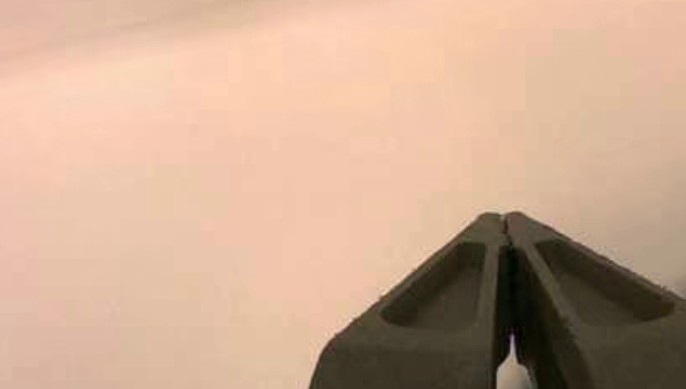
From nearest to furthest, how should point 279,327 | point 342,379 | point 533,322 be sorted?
1. point 342,379
2. point 533,322
3. point 279,327

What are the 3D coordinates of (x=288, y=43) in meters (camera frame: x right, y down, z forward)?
(-0.044, -0.128, 0.622)

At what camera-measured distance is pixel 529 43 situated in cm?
58.3

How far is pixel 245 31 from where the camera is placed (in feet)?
2.08

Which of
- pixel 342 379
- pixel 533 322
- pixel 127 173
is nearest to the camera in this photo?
pixel 342 379

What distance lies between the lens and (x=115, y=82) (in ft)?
2.05

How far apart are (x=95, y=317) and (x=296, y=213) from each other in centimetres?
14.5

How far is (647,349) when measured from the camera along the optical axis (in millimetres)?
82

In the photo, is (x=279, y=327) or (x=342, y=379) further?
(x=279, y=327)

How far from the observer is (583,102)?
54.7 centimetres

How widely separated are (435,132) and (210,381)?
231 millimetres

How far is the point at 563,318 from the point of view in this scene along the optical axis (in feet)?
0.32

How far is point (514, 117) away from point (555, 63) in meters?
0.06

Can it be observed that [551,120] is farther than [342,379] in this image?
Yes

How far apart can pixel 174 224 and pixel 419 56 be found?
0.23 m

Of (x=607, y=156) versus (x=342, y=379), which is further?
(x=607, y=156)

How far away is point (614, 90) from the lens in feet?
1.80

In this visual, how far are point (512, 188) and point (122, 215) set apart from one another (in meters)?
0.28

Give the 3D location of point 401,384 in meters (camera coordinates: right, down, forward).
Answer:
(0.006, 0.019, 0.078)

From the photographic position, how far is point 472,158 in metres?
0.54

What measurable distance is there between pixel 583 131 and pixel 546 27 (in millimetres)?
107

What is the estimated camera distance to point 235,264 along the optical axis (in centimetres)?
52.5

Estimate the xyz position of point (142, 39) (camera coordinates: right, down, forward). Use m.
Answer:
(-0.166, -0.133, 0.641)
